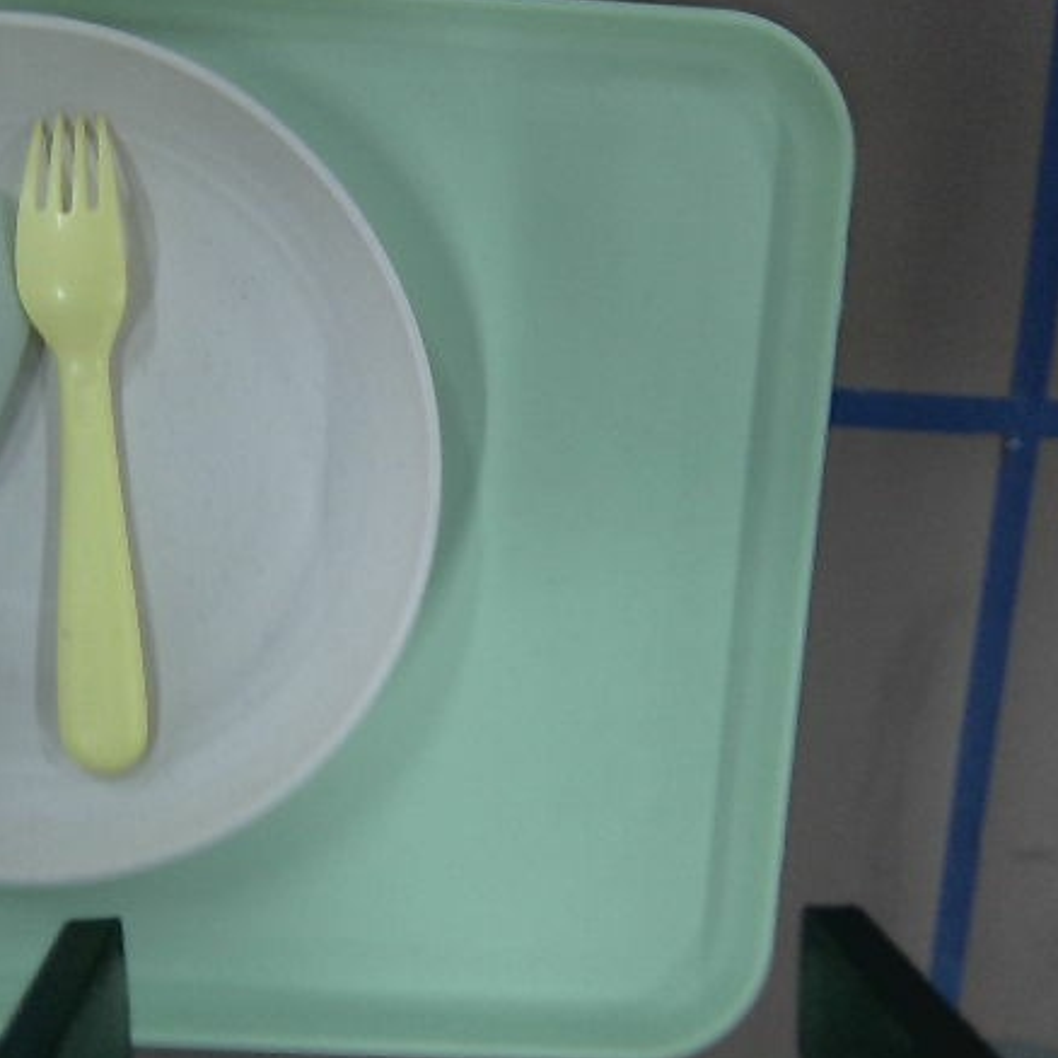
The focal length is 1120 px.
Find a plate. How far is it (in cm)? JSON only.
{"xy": [278, 409], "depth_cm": 27.5}
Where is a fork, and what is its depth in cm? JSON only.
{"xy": [68, 252], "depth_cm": 25.6}
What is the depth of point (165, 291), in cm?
27.1
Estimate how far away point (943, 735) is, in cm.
29.7
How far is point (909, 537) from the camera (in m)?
0.29
